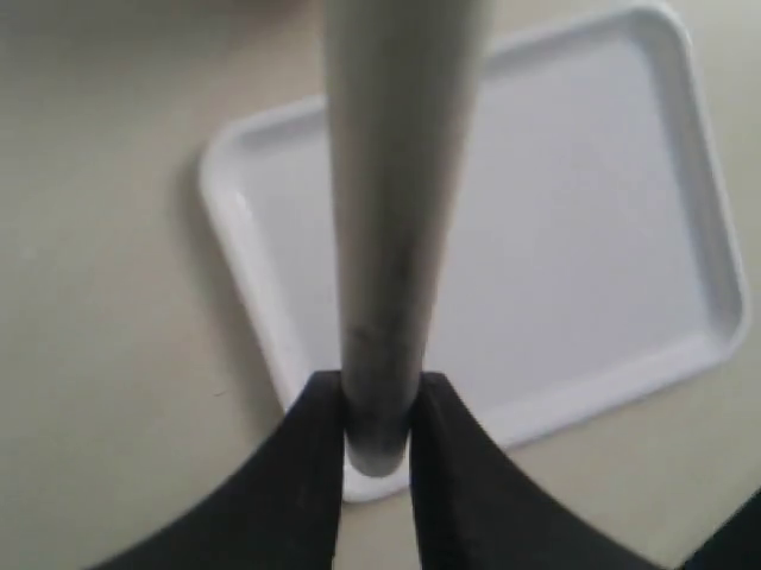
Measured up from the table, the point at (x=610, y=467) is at 0 mm.
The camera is 280 mm above the table.
